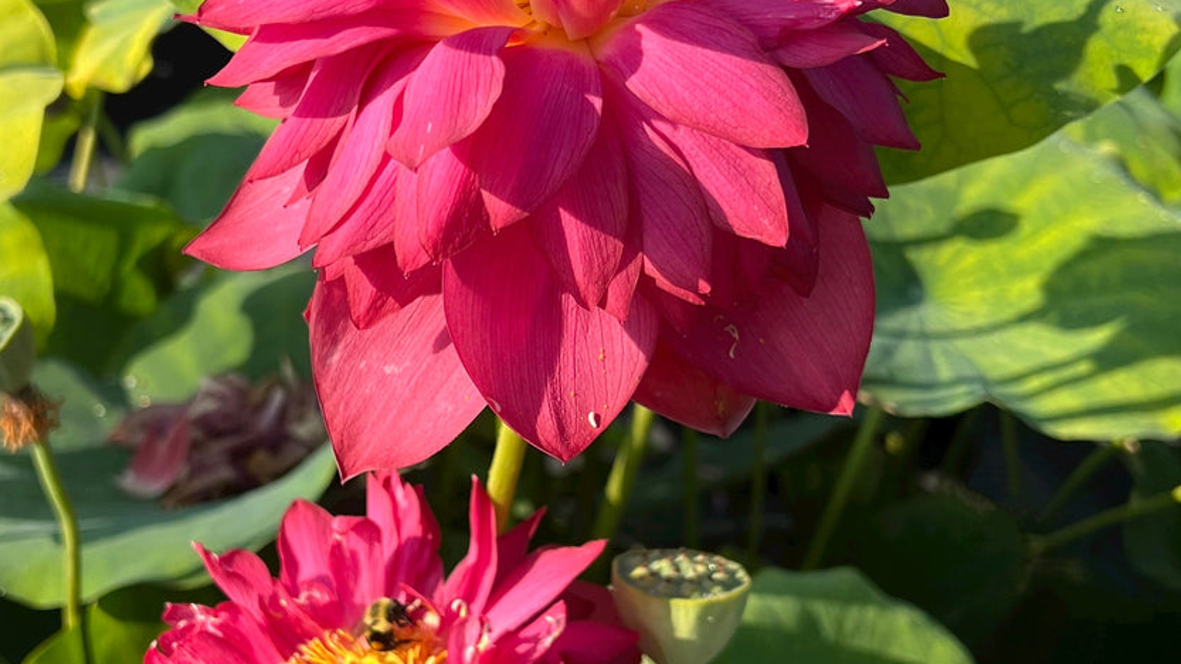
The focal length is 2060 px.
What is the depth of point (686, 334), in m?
0.515
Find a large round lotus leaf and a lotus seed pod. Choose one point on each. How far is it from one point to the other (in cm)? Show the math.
Large round lotus leaf: at (16, 511), depth ≈ 80.6 cm
Lotus seed pod: at (679, 603), depth ≈ 55.5 cm
Gap across the image ≈ 23.3 cm
Depth gap = 80.6 − 55.5 = 25.1 cm
Total distance = √(gap across the image² + depth gap²) = √(23.3² + 25.1²) = 34.2 cm
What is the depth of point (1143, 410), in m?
0.753
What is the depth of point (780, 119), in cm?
48.0
